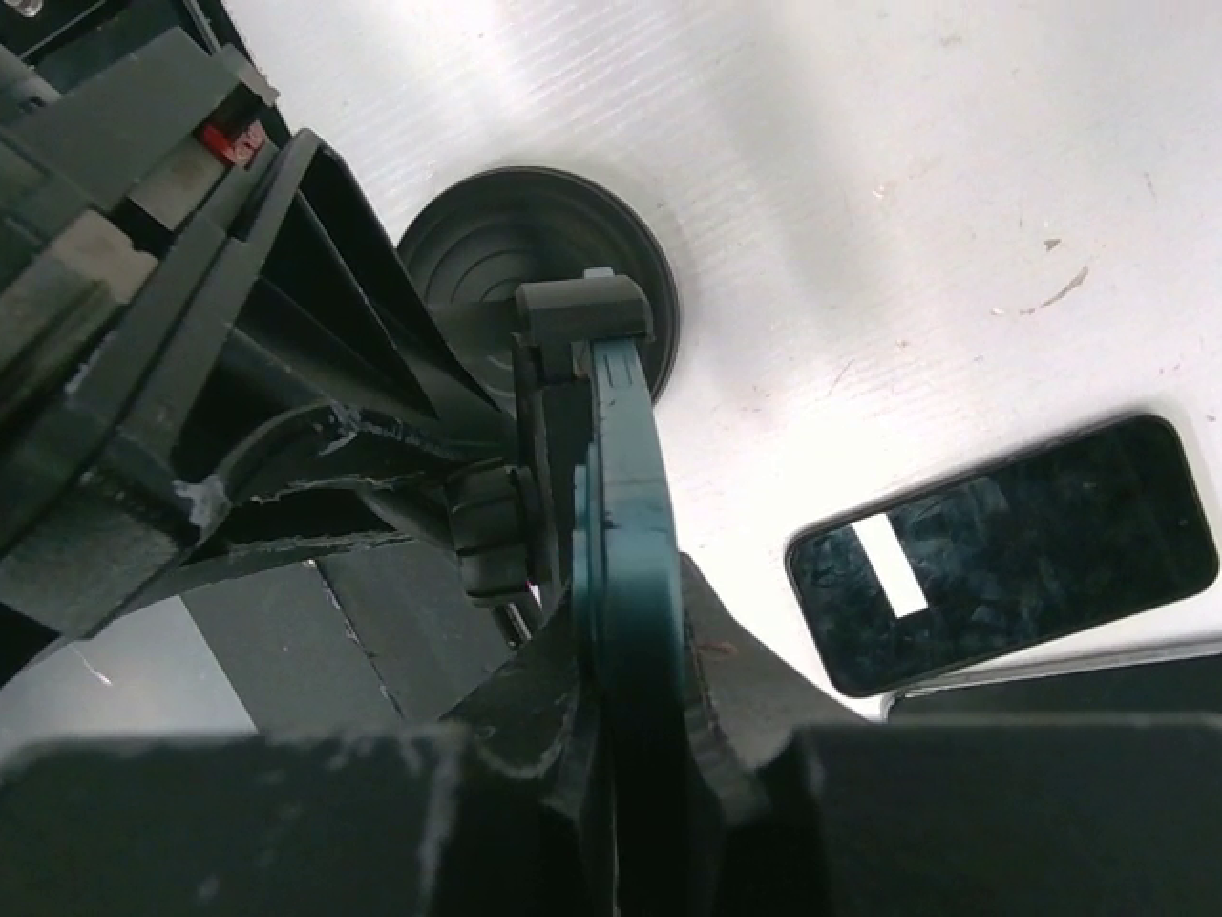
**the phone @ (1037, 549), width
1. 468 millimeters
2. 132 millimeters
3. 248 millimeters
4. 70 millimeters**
4

